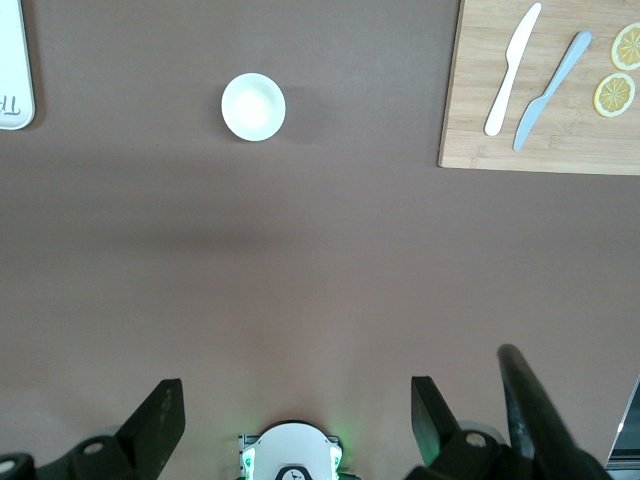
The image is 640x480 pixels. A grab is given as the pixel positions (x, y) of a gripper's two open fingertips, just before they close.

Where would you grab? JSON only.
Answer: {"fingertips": [[253, 69], [256, 144]]}

